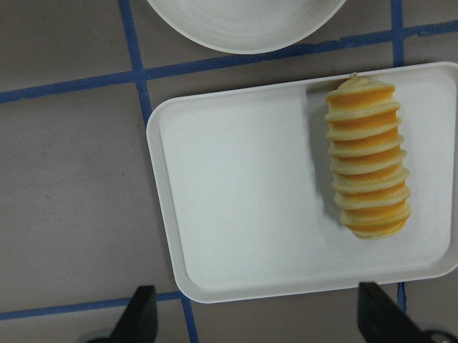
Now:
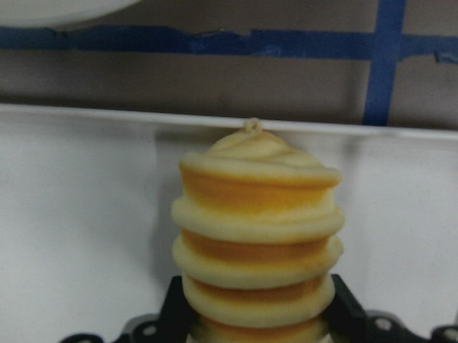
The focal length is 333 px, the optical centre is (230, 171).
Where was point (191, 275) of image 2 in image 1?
[340, 140]
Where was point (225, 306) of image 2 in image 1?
[358, 147]
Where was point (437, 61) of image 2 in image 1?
[419, 36]
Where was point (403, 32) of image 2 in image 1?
[403, 27]
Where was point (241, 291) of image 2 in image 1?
[364, 139]
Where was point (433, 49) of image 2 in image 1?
[417, 31]
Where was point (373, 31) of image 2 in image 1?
[390, 28]
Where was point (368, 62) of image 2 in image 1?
[391, 42]
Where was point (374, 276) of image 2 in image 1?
[412, 139]
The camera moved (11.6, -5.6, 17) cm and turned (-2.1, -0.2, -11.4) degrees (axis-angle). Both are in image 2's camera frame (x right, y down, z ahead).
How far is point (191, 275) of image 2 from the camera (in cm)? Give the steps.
Match in image 1: (340, 140)
Lens distortion: small
Without the rotation = (340, 140) rotated by (2.1, 0.2, 11.4) degrees = (347, 150)
Disparity in x = 347 − 191 = 156 px
Pixels from centre = 347 − 230 = 117 px
Depth = (focal length × move right − pixels from centre × move ahead) / disparity = (333 × 11.6 − 117 × 17) / 156 = (3862.8 − 1989) / 156 = 1873.8 / 156 = 12.0 cm
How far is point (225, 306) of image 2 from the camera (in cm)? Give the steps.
Match in image 1: (358, 147)
Lens distortion: small
Without the rotation = (358, 147) rotated by (2.1, 0.2, 11.4) degrees = (363, 161)
Disparity in y = 161 − 306 = -145 px
Pixels from centre = 161 − 171 = -10 px
Depth = (focal length × move down − pixels from centre × move ahead) / disparity = (333 × (-5.6) − (-10) × 17) / (-145) = (-1864.8 − (-170)) / (-145) = -1694.8 / (-145) = 11.7 cm
